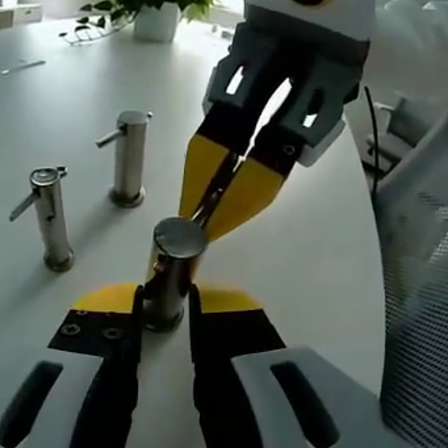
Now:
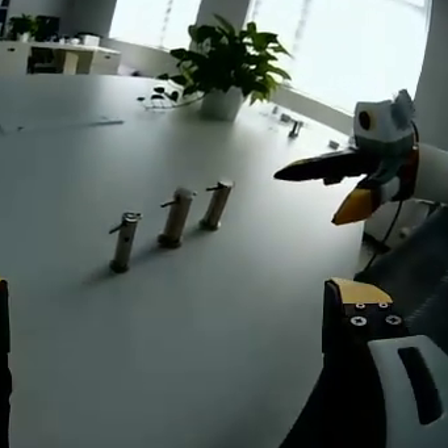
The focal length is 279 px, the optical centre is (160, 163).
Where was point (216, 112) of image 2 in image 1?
[151, 34]
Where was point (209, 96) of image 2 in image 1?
[141, 17]
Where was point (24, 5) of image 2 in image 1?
out of view
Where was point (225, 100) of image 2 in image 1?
[159, 19]
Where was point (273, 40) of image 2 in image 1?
out of view
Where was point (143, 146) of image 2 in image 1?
[71, 80]
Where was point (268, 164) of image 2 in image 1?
hidden
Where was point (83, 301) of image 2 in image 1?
[15, 336]
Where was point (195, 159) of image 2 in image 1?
[137, 83]
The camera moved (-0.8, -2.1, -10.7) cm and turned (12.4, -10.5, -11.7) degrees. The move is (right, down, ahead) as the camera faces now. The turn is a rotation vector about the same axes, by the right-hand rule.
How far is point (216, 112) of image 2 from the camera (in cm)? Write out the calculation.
Same point in image 1: (151, 34)
Lens distortion: too large to triangulate
Depth by eye ≈ 91.5 cm
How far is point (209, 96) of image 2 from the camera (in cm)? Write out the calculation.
Same point in image 1: (141, 17)
Lens distortion: too large to triangulate
Depth by eye ≈ 92.0 cm
